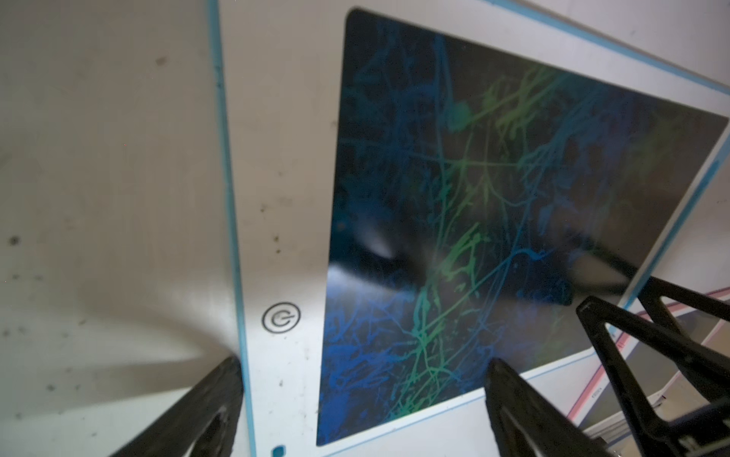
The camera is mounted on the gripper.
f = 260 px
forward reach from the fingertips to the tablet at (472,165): 32 millimeters
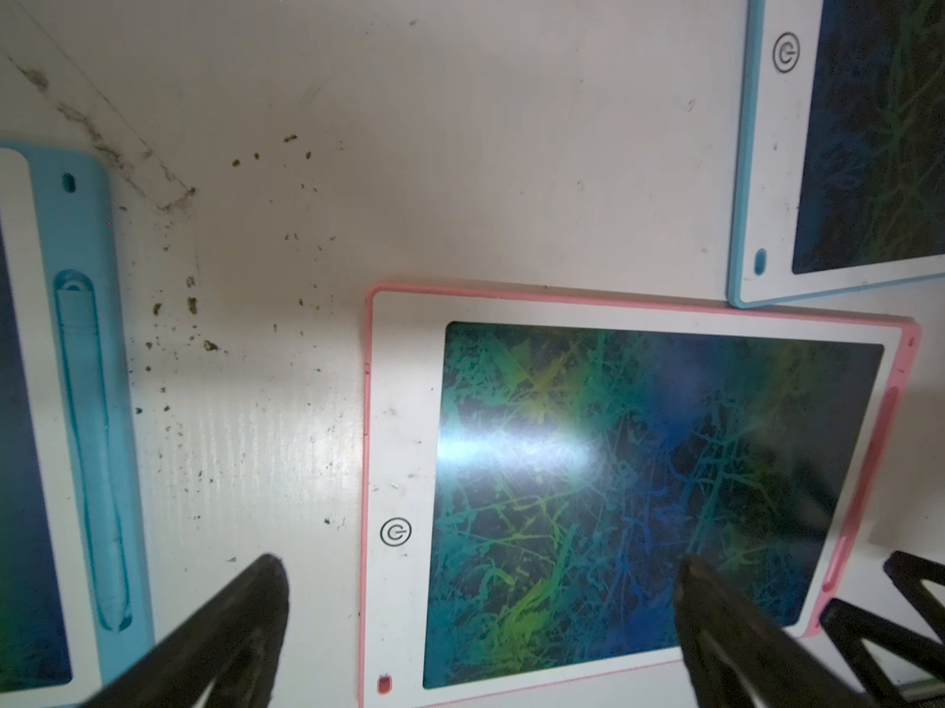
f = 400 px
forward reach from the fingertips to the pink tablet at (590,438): 83 millimeters
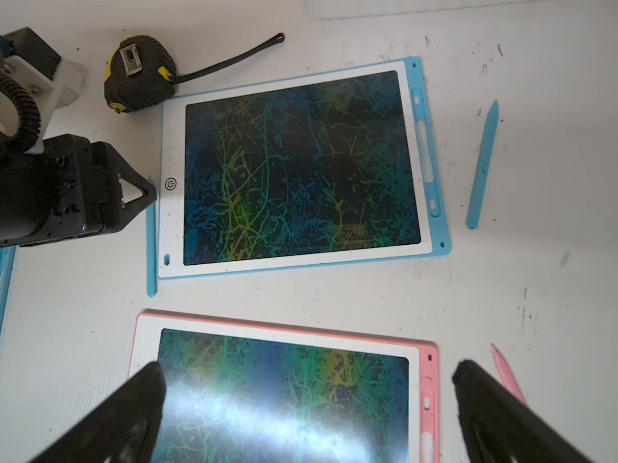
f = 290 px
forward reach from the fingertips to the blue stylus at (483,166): 197 millimeters
